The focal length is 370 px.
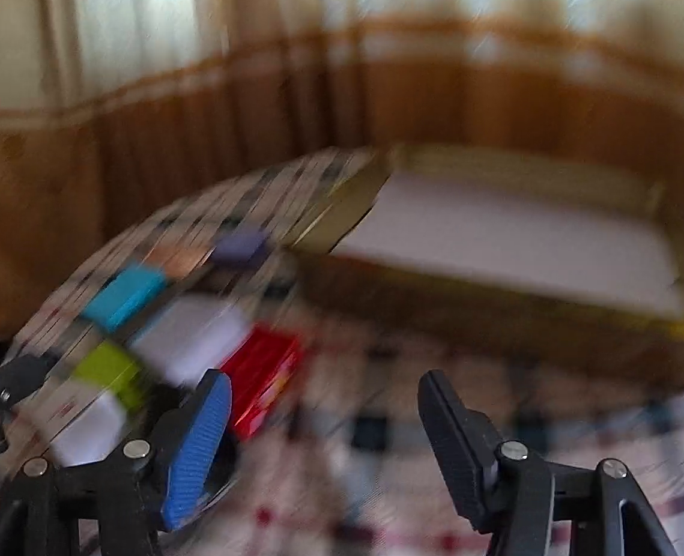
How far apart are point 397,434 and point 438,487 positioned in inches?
1.44

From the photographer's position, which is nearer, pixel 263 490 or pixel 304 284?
pixel 263 490

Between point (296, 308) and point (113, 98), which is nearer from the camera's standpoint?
point (296, 308)

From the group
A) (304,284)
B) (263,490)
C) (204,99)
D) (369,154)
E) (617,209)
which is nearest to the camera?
(263,490)

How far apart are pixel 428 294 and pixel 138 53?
1037 millimetres

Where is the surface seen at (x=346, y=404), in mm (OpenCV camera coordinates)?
(3, 69, 193)

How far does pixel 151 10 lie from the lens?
0.637 metres

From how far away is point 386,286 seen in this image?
0.208 meters

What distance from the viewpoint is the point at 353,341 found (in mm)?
231

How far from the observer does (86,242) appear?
1013mm

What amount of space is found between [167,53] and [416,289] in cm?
87.9

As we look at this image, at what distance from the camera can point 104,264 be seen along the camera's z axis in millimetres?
330

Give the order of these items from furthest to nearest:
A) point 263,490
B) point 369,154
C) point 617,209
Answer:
point 369,154 > point 617,209 > point 263,490

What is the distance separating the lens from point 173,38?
662 millimetres

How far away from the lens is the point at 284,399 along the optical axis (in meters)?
0.199

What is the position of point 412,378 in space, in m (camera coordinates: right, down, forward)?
(0.041, 0.057, 0.202)

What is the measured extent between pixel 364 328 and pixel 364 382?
0.143 ft

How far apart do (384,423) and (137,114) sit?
1099mm

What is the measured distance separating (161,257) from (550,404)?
324 millimetres

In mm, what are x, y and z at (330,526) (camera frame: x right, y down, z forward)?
(-4, 109, 136)

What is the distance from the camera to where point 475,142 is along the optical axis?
47.5 cm

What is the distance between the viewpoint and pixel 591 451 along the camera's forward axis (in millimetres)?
140

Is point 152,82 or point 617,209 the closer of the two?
point 617,209
